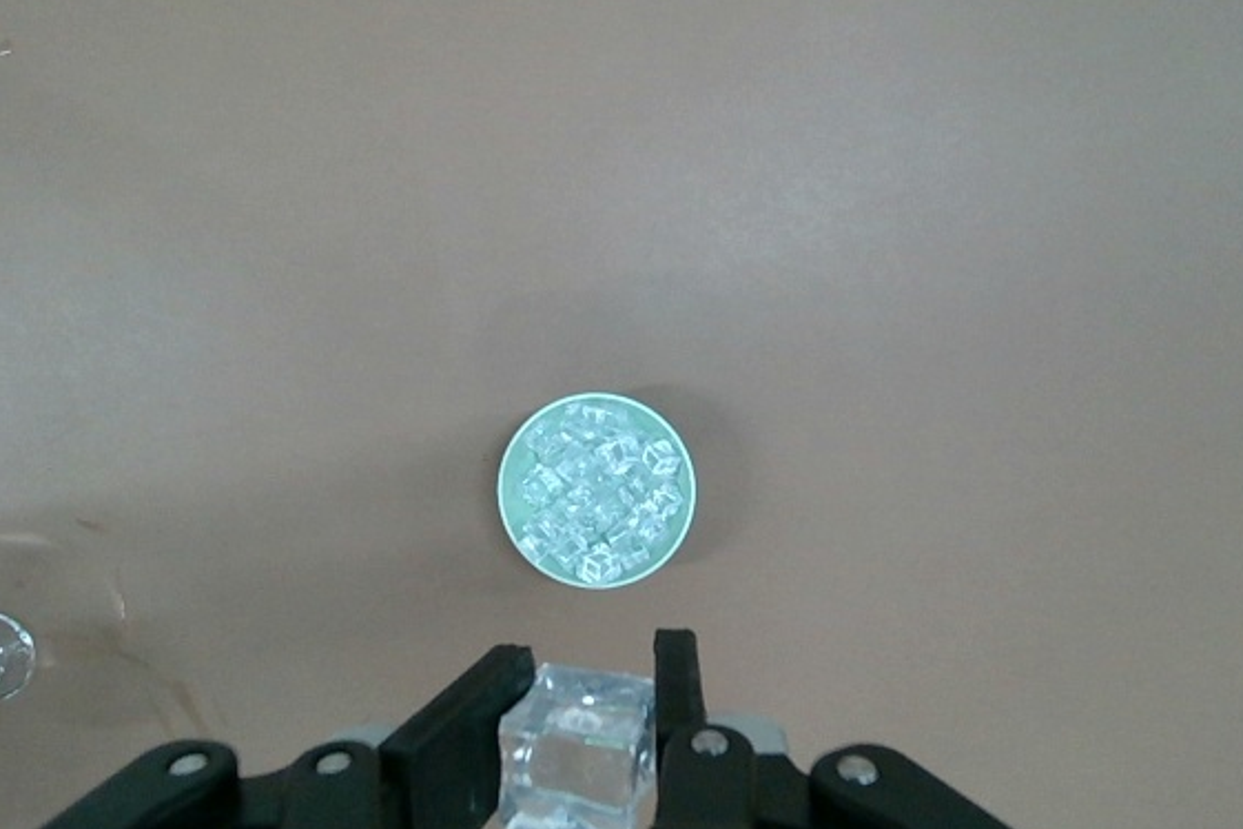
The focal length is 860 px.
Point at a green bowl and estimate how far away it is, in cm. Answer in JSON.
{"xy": [648, 422], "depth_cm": 58.8}
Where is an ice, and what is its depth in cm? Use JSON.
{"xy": [579, 739], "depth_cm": 13.3}
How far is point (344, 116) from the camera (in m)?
0.618
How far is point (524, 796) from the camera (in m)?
0.134
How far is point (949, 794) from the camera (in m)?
0.105
